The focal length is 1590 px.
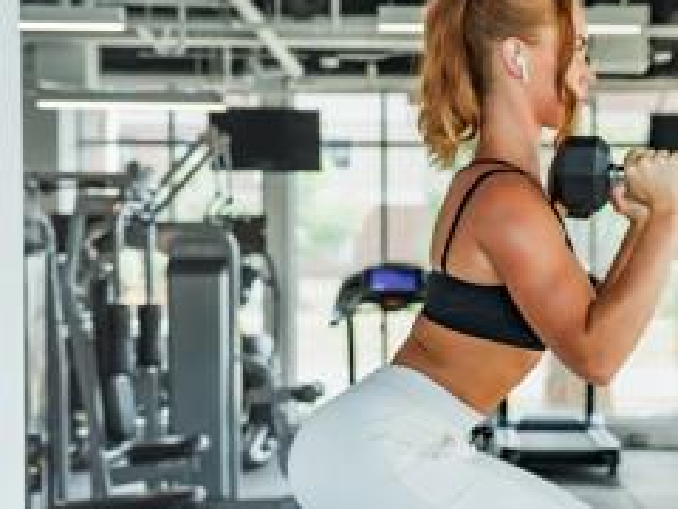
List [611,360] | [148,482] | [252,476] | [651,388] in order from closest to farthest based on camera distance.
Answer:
[611,360], [148,482], [252,476], [651,388]

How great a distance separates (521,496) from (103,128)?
13.0 m

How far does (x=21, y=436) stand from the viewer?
2.95 m

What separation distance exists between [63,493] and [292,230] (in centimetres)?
723

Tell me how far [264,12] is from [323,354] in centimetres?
424

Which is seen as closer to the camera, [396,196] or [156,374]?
[156,374]

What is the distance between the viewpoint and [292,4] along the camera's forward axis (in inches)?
508

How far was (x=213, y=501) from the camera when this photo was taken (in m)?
7.99

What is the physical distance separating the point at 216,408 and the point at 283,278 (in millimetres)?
6117

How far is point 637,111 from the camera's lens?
1493 centimetres

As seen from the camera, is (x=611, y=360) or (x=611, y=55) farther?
(x=611, y=55)

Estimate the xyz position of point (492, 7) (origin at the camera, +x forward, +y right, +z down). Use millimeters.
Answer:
(2653, 256, -410)

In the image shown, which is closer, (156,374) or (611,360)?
(611,360)

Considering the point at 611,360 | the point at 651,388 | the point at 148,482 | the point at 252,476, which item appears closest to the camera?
the point at 611,360

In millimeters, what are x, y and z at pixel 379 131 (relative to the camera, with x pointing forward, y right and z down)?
(14939, 388, -1141)

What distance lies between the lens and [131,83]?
15.0 metres

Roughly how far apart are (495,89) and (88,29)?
6616 millimetres

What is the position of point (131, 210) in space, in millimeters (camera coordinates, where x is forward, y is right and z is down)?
(8407, -1061, -221)

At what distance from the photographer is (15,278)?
2.93 meters

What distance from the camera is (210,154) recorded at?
8.95 m

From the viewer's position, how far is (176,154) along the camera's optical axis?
1521 cm

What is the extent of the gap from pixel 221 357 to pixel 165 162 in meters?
6.88

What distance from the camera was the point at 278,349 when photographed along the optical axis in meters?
12.7
